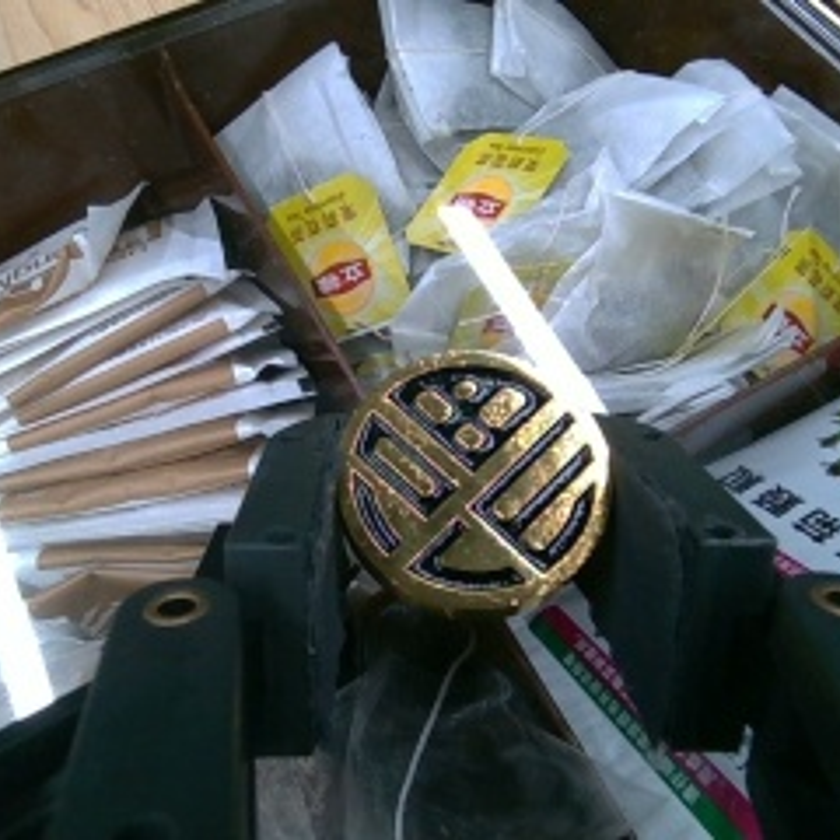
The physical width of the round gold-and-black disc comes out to 3 cm.
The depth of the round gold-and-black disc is 9 cm.
